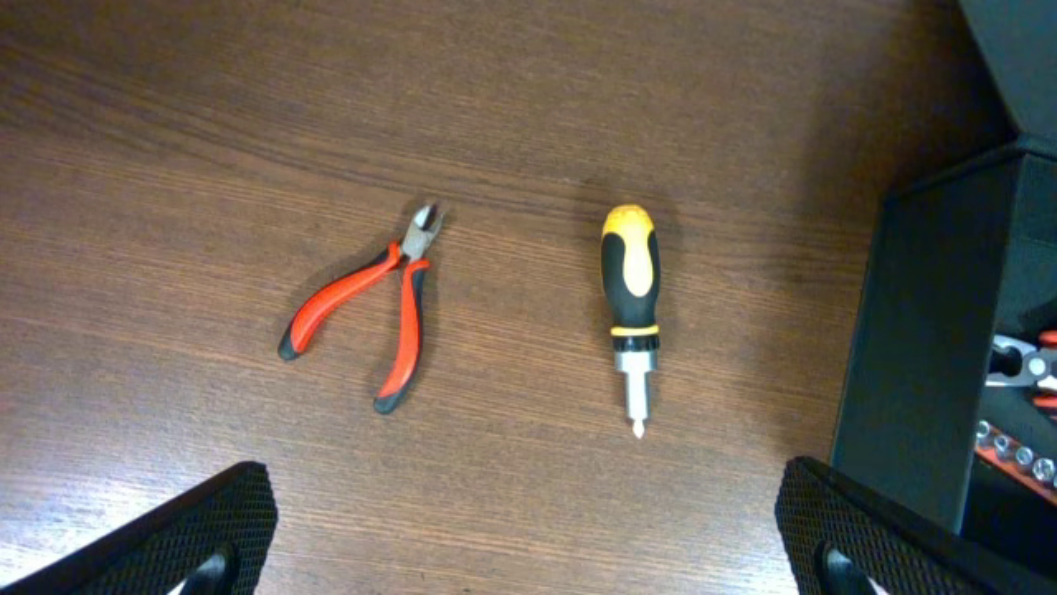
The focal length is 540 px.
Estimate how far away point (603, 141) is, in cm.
30.4
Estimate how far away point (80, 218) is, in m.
0.285
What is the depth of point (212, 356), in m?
0.282
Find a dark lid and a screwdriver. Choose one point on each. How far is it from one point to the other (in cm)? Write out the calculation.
Dark lid: pixel (1029, 91), depth ~ 23.3 cm
Screwdriver: pixel (630, 237), depth ~ 26.7 cm
Difference in the image plane ~ 17.9 cm
Depth difference = 26.7 - 23.3 = 3.4 cm
Distance = sqrt(difference in the image plane**2 + depth difference**2) = sqrt(17.9**2 + 3.4**2) = 18.2 cm
